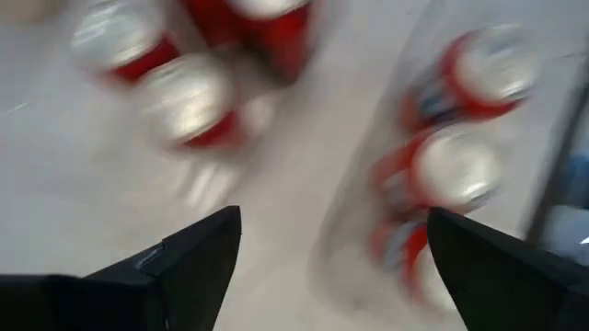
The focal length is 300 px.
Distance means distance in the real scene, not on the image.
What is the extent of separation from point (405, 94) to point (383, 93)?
0.079 feet

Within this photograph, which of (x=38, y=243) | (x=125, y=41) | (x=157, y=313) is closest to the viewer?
(x=157, y=313)

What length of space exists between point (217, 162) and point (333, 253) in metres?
0.15

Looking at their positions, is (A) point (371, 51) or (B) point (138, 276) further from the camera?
(A) point (371, 51)

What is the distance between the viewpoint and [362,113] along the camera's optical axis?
0.32 metres

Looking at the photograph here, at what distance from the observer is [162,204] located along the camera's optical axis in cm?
30.7

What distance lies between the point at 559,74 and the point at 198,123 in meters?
0.40

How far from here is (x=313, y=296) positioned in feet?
0.99

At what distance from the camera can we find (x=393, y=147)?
32.0 centimetres

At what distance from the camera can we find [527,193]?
12.53 inches

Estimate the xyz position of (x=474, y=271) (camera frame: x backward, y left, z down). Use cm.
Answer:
(-7.8, -4.7, 2.7)

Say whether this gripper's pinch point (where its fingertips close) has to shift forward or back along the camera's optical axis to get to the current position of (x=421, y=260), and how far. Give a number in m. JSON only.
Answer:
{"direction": "forward", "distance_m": 0.077}

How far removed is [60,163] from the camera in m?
0.31

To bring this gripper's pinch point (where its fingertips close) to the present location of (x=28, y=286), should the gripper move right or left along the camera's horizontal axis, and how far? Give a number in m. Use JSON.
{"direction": "left", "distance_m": 0.042}

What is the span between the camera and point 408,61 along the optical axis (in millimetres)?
335

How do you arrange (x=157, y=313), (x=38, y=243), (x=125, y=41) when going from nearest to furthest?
(x=157, y=313) → (x=125, y=41) → (x=38, y=243)

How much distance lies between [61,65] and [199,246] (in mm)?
364

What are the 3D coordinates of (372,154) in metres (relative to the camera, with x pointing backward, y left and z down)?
(-0.319, -0.080, -0.016)

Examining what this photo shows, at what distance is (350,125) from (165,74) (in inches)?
7.54

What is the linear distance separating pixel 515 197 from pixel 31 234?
0.51 metres

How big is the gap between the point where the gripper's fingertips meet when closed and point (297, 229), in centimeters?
20.4

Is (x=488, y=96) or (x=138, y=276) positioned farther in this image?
(x=488, y=96)

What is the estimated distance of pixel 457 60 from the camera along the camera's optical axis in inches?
8.30

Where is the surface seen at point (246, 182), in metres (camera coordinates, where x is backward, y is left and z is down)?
(-0.312, 0.053, 0.014)

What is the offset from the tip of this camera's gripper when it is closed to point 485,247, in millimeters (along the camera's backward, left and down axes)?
(36, -37, 1)

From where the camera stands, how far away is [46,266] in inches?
11.72

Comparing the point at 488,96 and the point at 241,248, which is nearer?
the point at 488,96
